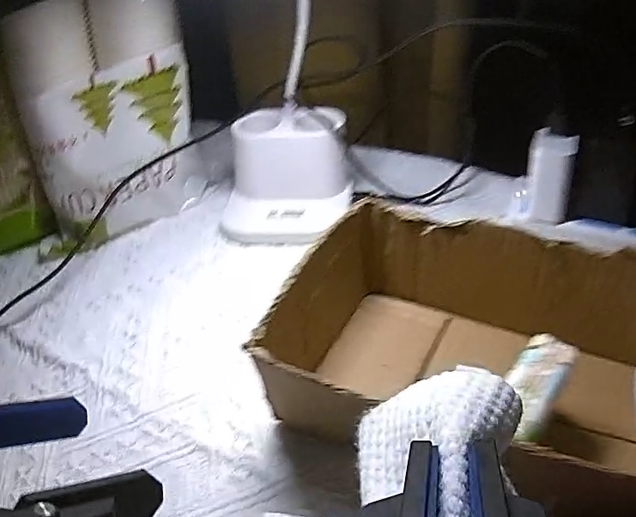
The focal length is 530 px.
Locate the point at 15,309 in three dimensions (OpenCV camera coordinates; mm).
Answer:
(-254, 33, 384)

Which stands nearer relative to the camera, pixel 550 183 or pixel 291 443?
pixel 291 443

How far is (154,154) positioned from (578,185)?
1.093 ft

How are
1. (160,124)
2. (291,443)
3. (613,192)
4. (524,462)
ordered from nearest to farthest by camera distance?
(524,462), (291,443), (613,192), (160,124)

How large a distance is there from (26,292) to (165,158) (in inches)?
6.26

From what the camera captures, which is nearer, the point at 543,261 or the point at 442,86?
the point at 543,261

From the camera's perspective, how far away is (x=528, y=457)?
0.173 m

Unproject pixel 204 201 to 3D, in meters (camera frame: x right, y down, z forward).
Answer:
(-0.100, -0.050, 0.453)

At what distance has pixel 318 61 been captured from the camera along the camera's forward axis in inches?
17.90

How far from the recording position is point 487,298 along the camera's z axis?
0.983 ft

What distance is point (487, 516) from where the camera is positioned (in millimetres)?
82

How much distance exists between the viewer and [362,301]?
0.335 m

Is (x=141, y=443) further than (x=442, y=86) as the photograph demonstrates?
No

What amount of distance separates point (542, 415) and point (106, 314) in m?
0.300

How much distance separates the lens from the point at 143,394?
30.6cm

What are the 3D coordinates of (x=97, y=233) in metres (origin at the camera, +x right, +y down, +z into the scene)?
(-0.191, -0.025, 0.426)

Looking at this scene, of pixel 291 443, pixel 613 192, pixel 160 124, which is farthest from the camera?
pixel 160 124

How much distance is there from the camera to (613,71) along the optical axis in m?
0.365

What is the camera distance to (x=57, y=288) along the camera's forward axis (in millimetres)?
396

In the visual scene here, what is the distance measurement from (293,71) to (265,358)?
0.265m

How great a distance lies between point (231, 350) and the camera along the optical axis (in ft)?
1.053

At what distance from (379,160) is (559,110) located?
0.592 feet

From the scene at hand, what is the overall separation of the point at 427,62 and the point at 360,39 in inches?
2.70
